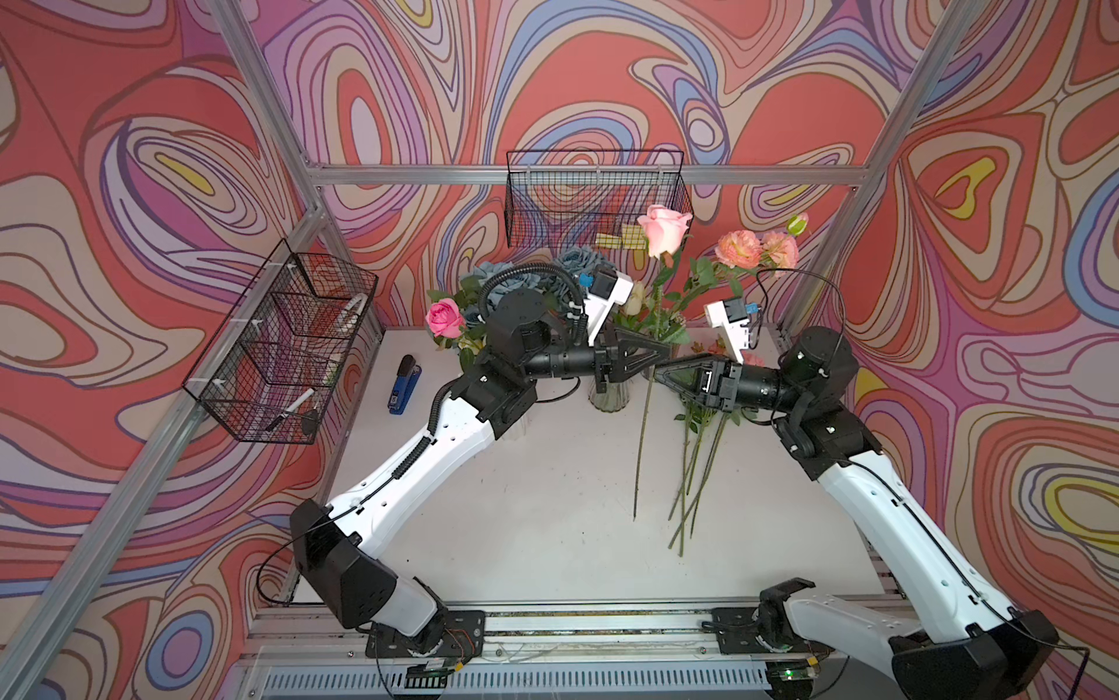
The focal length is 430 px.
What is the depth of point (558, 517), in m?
0.89
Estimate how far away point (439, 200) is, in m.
0.98
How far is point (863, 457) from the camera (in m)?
0.48
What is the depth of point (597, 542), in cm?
85.1
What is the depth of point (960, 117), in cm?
72.2
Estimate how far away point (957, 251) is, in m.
0.73
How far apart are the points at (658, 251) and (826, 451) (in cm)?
29.9
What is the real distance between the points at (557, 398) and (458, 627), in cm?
47.2
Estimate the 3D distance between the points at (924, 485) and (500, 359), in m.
0.83
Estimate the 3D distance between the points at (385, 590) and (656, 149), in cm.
91.8
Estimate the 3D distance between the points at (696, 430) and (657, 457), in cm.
12.5
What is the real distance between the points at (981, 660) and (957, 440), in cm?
49.6
